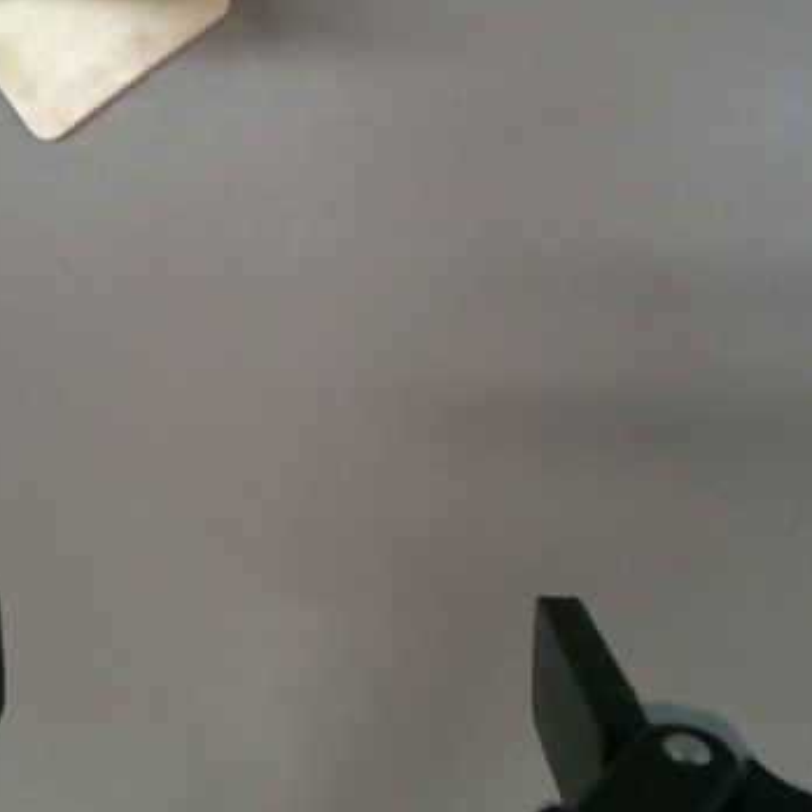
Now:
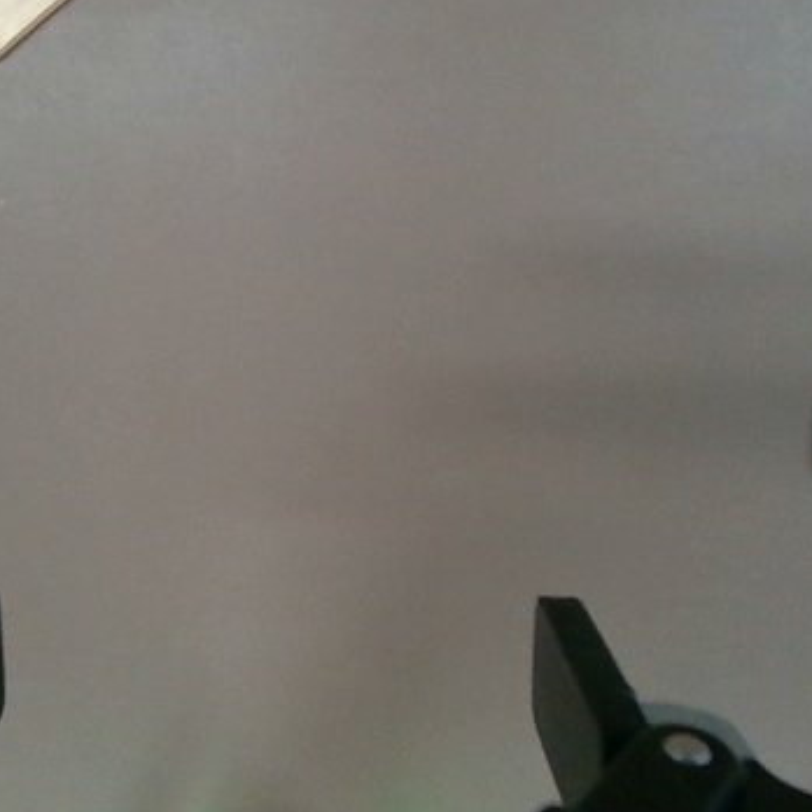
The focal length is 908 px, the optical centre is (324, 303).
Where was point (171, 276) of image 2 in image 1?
[219, 352]
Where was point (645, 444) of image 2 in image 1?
[675, 537]
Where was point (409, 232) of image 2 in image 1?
[453, 320]
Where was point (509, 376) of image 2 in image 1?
[544, 465]
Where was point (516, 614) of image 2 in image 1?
hidden
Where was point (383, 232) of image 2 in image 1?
[428, 319]
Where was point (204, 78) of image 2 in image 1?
[261, 164]
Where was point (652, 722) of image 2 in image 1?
on the gripper
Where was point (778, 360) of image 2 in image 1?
[809, 462]
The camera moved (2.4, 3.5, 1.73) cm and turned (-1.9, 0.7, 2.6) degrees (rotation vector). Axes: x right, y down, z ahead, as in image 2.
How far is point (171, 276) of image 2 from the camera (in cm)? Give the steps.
Match in image 1: (219, 352)
Lens distortion: small
Corrected for the turn = (219, 352) rotated by (1.9, -0.7, -2.6) degrees = (210, 327)
Disparity in y = 327 - 276 = 51 px
Pixels from centre = 327 - 303 = 24 px
Depth = (focal length * move down - pixels from centre * move ahead) / disparity = (908 * 3.5 - 24 * 1.73) / 51 = (3178 - 41.52) / 51 = 3136.48 / 51 = 61.5 cm
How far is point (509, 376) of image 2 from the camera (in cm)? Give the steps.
Match in image 1: (544, 465)
Lens distortion: small
Corrected for the turn = (544, 465) rotated by (1.9, -0.7, -2.6) degrees = (538, 424)
Disparity in y = 424 - 376 = 48 px
Pixels from centre = 424 - 303 = 121 px
Depth = (focal length * move down - pixels from centre * move ahead) / disparity = (908 * 3.5 - 121 * 1.73) / 48 = (3178 - 209.33) / 48 = 2968.67 / 48 = 61.8 cm
